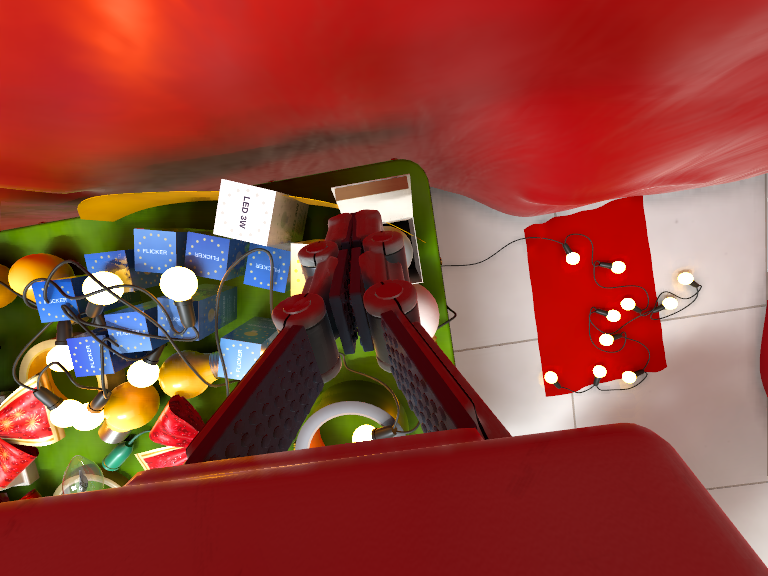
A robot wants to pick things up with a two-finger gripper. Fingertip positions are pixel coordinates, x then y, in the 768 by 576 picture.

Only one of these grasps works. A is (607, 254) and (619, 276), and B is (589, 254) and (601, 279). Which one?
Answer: A

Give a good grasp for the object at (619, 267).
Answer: [[604, 253], [616, 278]]

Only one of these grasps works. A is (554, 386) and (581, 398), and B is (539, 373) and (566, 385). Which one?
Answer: B

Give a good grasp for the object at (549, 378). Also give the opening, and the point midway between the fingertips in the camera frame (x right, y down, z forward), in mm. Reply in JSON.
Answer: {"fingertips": [[548, 391], [553, 364]], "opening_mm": 61, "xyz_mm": [353, 191, 796]}

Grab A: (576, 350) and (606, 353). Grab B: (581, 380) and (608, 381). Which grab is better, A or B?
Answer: B

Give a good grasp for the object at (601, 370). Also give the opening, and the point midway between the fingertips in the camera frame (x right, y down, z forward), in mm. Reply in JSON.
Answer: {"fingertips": [[580, 370], [610, 374]], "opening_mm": 62, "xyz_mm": [444, 178, 791]}

